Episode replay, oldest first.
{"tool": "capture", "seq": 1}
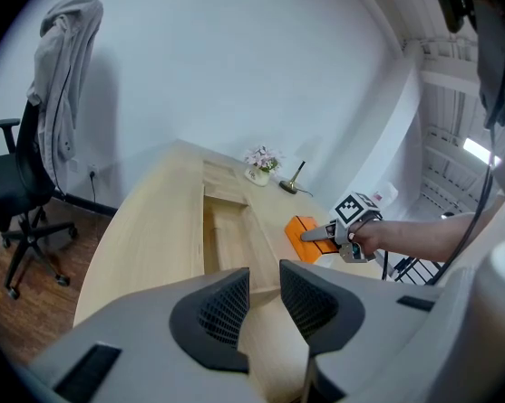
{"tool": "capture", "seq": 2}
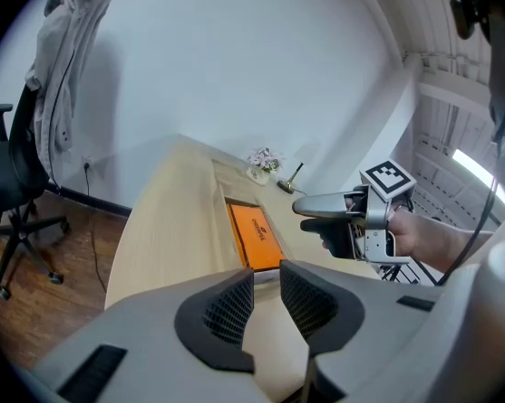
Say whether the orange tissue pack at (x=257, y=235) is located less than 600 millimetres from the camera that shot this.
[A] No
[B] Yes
[B]
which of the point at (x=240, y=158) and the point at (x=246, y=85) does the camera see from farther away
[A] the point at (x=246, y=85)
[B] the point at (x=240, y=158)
[B]
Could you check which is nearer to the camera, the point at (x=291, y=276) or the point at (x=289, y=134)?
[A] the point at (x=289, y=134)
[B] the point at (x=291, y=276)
[B]
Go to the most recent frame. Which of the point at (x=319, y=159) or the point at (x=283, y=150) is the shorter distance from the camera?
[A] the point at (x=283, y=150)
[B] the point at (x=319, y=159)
[A]
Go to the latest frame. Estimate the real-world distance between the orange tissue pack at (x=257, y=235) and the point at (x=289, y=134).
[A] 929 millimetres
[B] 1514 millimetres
[A]
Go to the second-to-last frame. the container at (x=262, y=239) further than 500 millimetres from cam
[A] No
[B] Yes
[A]
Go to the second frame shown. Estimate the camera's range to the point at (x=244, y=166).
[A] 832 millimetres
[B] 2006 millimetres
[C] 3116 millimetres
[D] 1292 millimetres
[A]
